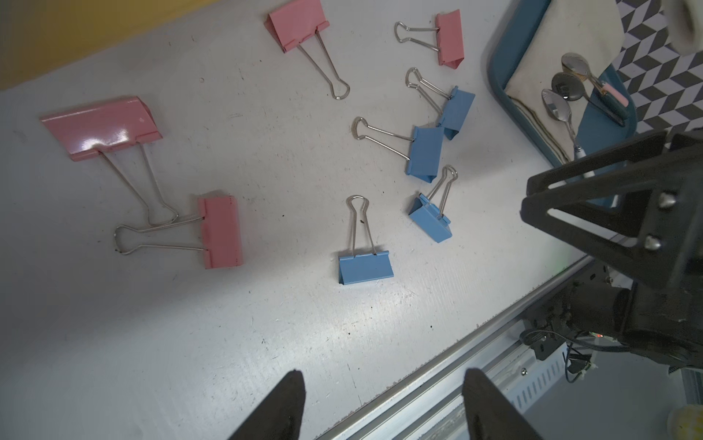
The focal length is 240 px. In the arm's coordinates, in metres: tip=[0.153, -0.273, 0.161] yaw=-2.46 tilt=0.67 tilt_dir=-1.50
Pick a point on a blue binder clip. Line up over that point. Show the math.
Blue binder clip: at (365, 268)
Spot straight below the gripper: (308, 304)
Error right in the image ≈ 0.052 m
Error up in the image ≈ 0.030 m
Image right, in the arm's axes = (cos(yaw), sin(yaw)) = (cos(-2.46), sin(-2.46)) = (-0.777, -0.630)
Image up, in the arm's axes = (-sin(yaw), cos(yaw)) = (0.630, -0.777)
Move = error right × image right + error up × image up = 0.052 × (-0.777, -0.630) + 0.030 × (0.630, -0.777) = (-0.022, -0.056) m
New position = tip + move = (0.153, -0.273) + (-0.022, -0.056) = (0.131, -0.329) m
Length of the move = √((-0.022)² + (-0.056)²) = 0.060 m
Lined up to begin with (within 0.02 m)? 0.060 ≥ 0.02, so no
